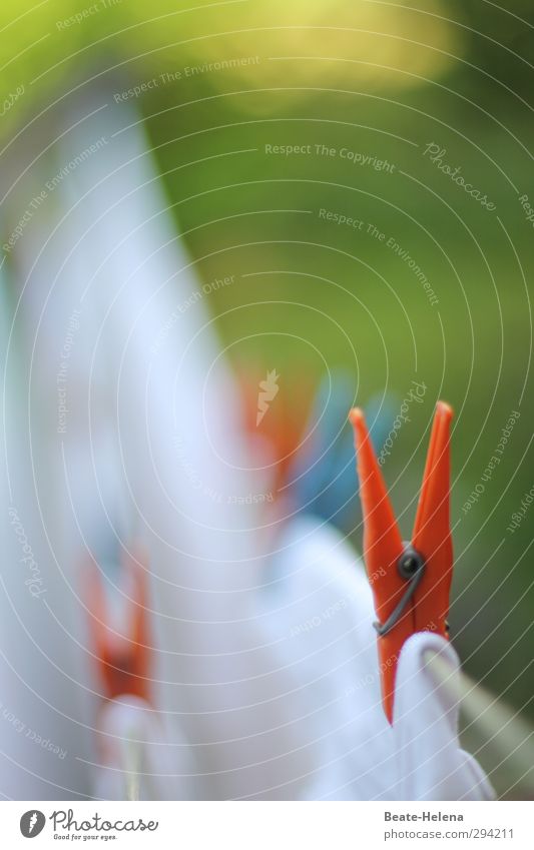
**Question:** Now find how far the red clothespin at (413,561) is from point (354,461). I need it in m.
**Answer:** Close to 0.026 m.

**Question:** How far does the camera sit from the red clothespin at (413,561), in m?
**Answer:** Somewhere near 0.316 m.

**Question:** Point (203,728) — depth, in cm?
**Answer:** Estimated at 32.4 cm.

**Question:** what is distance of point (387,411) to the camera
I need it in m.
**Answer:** 0.329 m, roughly.

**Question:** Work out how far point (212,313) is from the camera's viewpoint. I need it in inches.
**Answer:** 13.1 in or so.

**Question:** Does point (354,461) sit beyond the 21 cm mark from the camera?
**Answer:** Yes

